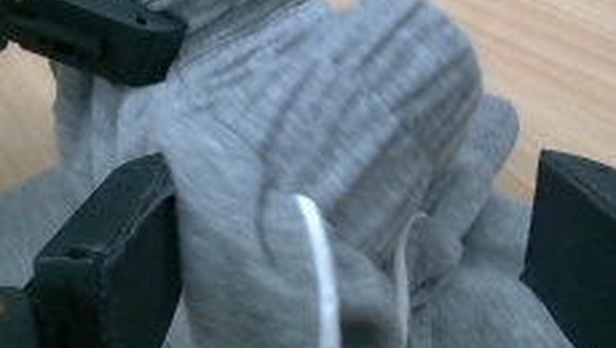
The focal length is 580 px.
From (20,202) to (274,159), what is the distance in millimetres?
159

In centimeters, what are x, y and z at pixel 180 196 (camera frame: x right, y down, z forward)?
(-2.0, 0.4, 9.4)

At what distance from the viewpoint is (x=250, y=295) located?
112 millimetres

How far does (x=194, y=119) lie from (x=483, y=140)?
11.7 centimetres

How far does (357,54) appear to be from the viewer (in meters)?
0.139

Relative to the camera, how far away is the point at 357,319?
0.403 feet

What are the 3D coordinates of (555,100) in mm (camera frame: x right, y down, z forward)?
(107, -32, 249)

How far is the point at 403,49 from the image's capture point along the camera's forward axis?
0.144 meters

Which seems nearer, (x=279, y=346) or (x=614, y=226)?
(x=614, y=226)

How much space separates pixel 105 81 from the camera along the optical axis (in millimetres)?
162

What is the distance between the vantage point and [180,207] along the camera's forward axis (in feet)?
0.308

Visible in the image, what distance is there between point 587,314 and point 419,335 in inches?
3.83

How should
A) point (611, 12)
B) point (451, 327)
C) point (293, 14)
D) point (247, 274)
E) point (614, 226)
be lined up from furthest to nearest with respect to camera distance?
1. point (611, 12)
2. point (451, 327)
3. point (293, 14)
4. point (247, 274)
5. point (614, 226)

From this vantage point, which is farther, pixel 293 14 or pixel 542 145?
pixel 542 145

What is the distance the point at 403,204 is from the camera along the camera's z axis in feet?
0.466

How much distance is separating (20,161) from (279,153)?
175 millimetres

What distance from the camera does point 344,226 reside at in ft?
0.426

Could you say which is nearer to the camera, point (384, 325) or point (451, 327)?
point (384, 325)

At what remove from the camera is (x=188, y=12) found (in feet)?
0.495

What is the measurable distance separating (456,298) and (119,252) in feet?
0.458

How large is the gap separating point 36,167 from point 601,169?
9.00 inches

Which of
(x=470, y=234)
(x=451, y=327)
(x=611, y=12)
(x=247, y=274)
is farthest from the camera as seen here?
(x=611, y=12)

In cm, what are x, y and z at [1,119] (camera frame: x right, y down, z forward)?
(-14.3, -2.6, 27.0)
